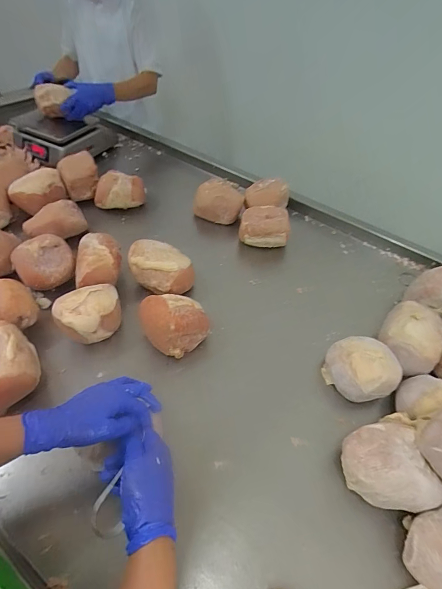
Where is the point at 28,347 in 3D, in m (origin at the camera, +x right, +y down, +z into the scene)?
(-0.343, 0.094, 0.569)

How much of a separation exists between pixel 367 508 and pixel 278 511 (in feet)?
0.470

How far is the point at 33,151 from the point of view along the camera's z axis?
1096 mm

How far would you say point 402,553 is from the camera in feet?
1.489

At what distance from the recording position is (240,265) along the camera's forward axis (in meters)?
0.826

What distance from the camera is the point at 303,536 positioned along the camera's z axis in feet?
1.560

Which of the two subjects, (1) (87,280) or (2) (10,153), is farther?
(2) (10,153)

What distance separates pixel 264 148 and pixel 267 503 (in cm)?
107.8

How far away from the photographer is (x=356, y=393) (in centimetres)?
58.5

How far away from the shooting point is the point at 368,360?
58.0 centimetres

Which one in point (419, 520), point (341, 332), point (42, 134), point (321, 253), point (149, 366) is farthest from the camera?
point (42, 134)

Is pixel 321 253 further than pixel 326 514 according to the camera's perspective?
Yes

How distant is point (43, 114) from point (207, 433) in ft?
3.929

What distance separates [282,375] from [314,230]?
1.553 ft

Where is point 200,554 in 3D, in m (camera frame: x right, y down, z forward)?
(-0.029, 0.367, 0.452)

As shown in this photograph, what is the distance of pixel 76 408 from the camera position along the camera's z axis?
408 millimetres

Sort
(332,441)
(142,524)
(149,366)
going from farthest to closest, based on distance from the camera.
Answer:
(149,366), (332,441), (142,524)

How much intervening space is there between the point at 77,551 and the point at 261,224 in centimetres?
72.6

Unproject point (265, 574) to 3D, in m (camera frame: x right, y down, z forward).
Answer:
(0.061, 0.387, 0.442)

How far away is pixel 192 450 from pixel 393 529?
0.330m

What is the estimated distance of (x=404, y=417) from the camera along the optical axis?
53.8 centimetres

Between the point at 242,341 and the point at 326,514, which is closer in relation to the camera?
the point at 326,514

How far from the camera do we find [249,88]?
821mm
